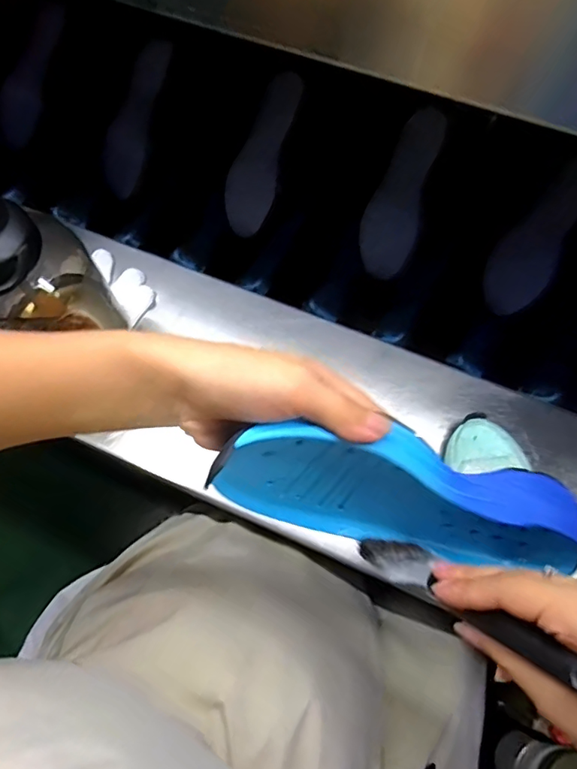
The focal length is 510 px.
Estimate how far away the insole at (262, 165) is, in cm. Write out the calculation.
Edge pixels: (285, 72), (241, 237)
Real size ≈ 22.6 cm
Apparent size = √((285 − 241)² + (237 − 72)²) = 171 px
Distance = focal length × real size ÷ apparent size = 510 × 22.6 ÷ 171 = 67.4 cm
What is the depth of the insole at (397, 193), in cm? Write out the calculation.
Edge pixels: (422, 108), (375, 279)
Real size ≈ 22.4 cm
Apparent size = √((422 − 375)² + (279 − 108)²) = 177 px
Distance = focal length × real size ÷ apparent size = 510 × 22.4 ÷ 177 = 64.5 cm
